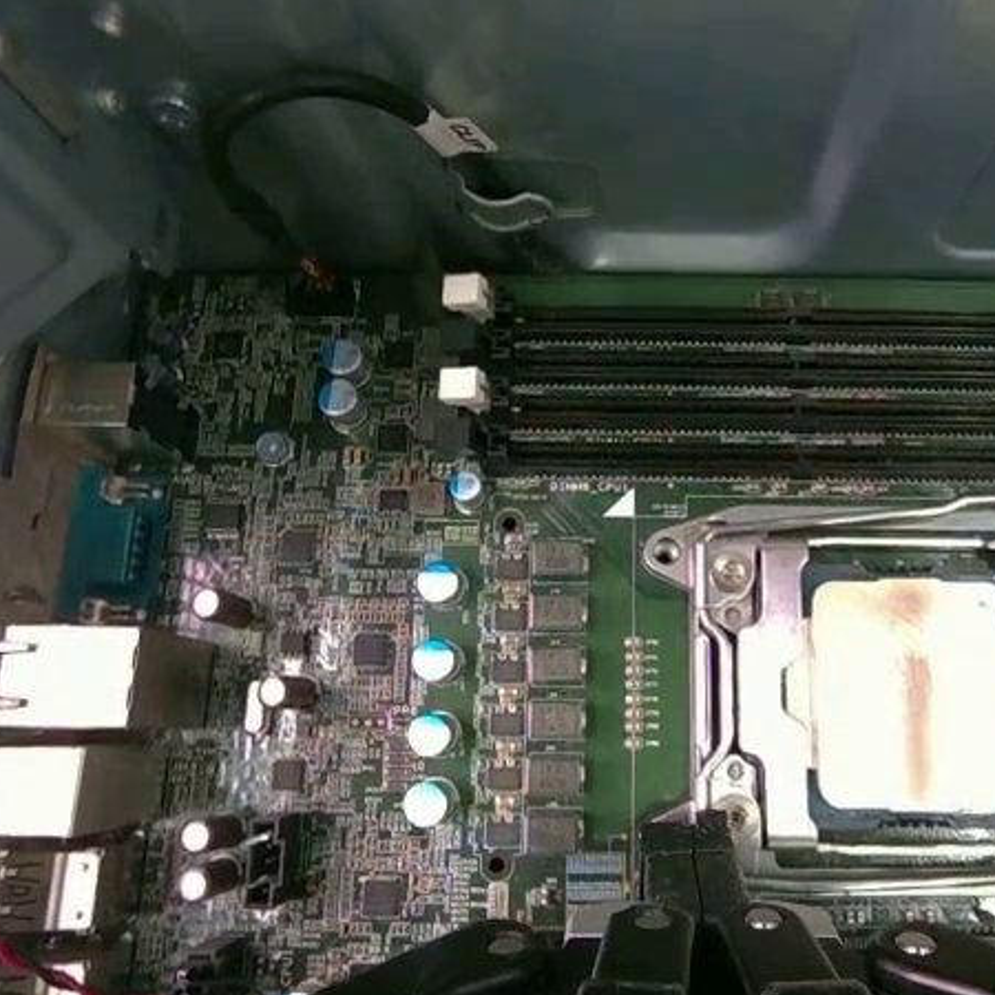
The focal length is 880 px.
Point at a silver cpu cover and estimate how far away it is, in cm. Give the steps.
Pixel: (909, 704)
Edges: (904, 512), (918, 892)
Span in the image = √((918 − 904)² + (892 − 512)²) = 380 px
Physical span ≈ 7.3 cm
Depth = focal length × physical span ÷ span in the image = 880 × 7.3 ÷ 380 = 16.9 cm
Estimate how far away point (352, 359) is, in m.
0.178
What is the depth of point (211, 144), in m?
0.141
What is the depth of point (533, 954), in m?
0.102
